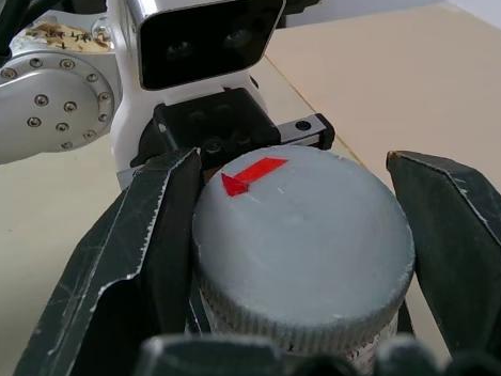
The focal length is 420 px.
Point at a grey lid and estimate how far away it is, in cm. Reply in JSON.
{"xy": [306, 254], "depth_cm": 8.0}
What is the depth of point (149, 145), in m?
0.152
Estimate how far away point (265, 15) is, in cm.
12.4
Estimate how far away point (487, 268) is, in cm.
6.4
